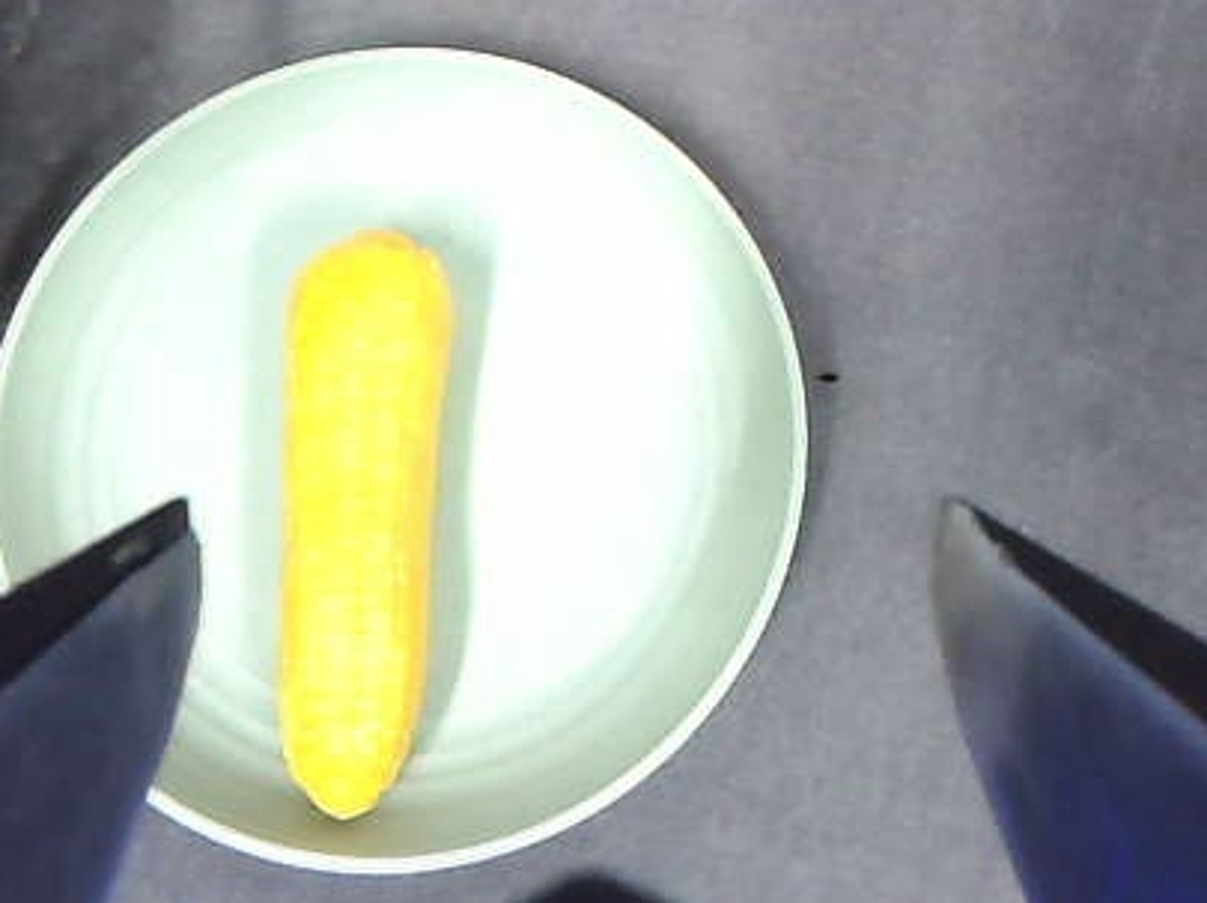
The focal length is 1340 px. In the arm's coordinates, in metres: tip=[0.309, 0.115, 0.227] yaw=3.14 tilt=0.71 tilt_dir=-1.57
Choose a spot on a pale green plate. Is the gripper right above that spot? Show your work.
Pale green plate: pixel (621, 472)
Where the gripper would land: (562, 662)
Offset right in the image ≈ 0.015 m
Offset up in the image ≈ 0.046 m
Image right, in the arm's axes = (cos(yaw), sin(yaw)) = (cos(3.14), sin(3.14)) = (-1.000, 0.002)
Image up, in the arm's axes = (-sin(yaw), cos(yaw)) = (-0.002, -1.000)
Move = offset right × image right + offset up × image up = 0.015 × (-1.000, 0.002) + 0.046 × (-0.002, -1.000) = (-0.015, -0.046) m
New position = tip + move = (0.309, 0.115) + (-0.015, -0.046) = (0.294, 0.069) m
Length of the move = √((-0.015)² + (-0.046)²) = 0.048 m
Lined up (within 0.02 m)? 0.048 ≥ 0.02, so no
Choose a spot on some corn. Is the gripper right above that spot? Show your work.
Corn: pixel (371, 329)
Where the gripper would land: (562, 662)
Offset right in the image ≈ -0.046 m
Offset up in the image ≈ 0.073 m
Image right, in the arm's axes = (cos(yaw), sin(yaw)) = (cos(3.14), sin(3.14)) = (-1.000, 0.002)
Image up, in the arm's axes = (-sin(yaw), cos(yaw)) = (-0.002, -1.000)
Move = offset right × image right + offset up × image up = -0.046 × (-1.000, 0.002) + 0.073 × (-0.002, -1.000) = (0.046, -0.073) m
New position = tip + move = (0.309, 0.115) + (0.046, -0.073) = (0.355, 0.042) m
Length of the move = √(0.046² + (-0.073)²) = 0.086 m
Lined up (within 0.02 m)? 0.086 ≥ 0.02, so no
